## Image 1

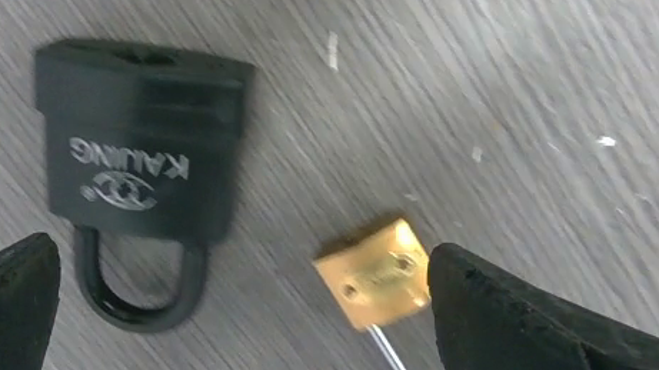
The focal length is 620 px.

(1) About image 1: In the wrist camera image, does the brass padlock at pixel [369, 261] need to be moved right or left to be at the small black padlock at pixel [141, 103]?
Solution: Left.
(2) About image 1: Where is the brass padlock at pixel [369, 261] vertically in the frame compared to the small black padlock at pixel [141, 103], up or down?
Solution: Down.
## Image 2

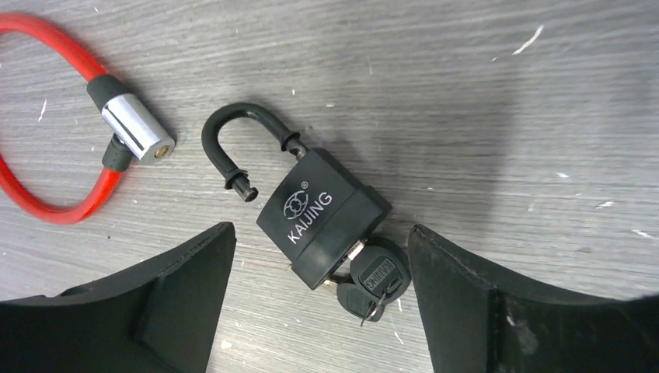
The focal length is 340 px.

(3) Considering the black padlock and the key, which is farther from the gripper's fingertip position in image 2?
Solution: The key.
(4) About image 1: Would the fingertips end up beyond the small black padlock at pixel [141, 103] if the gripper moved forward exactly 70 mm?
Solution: Yes.
